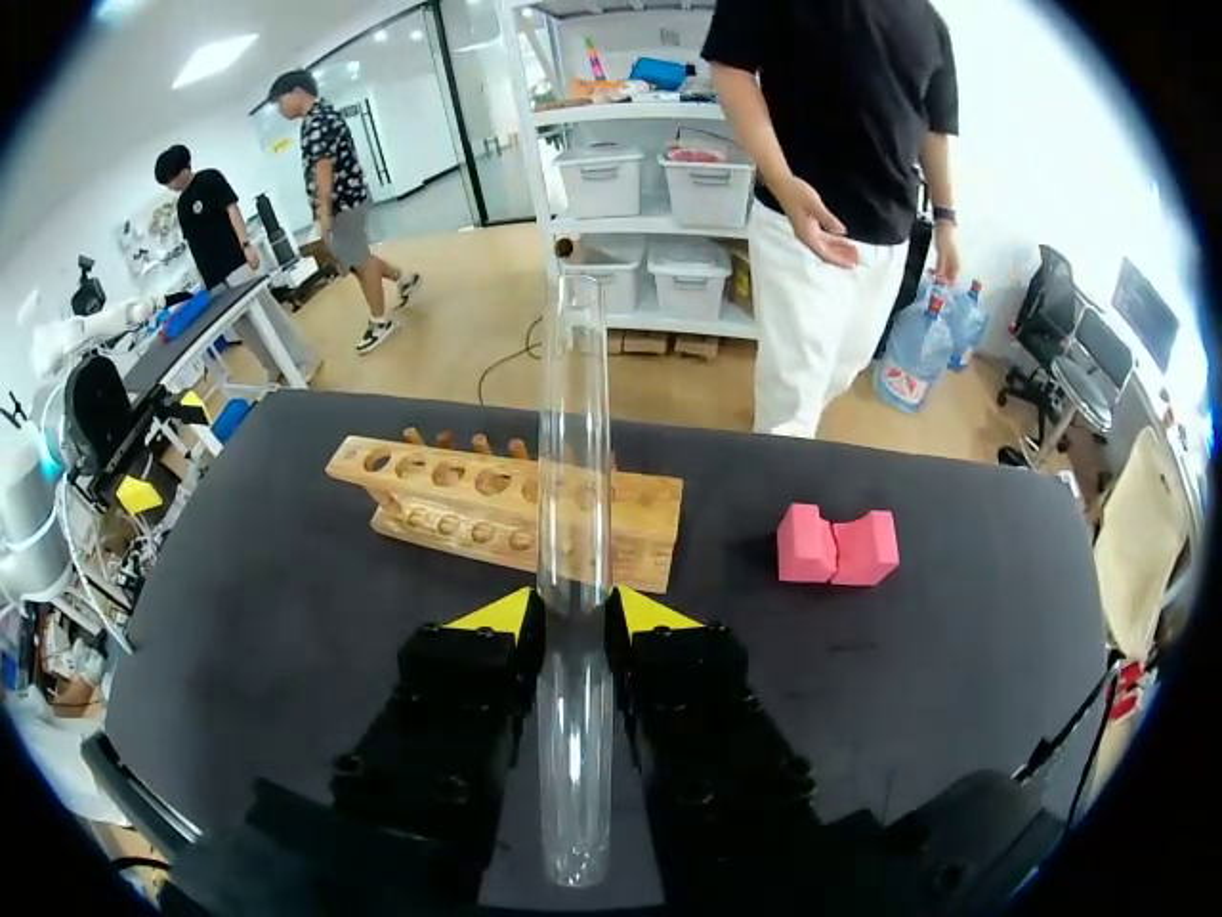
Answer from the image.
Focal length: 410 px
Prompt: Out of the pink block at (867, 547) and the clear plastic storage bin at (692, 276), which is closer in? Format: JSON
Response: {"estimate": "pink block"}

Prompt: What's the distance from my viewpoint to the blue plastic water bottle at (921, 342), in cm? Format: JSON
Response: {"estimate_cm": 104.3}

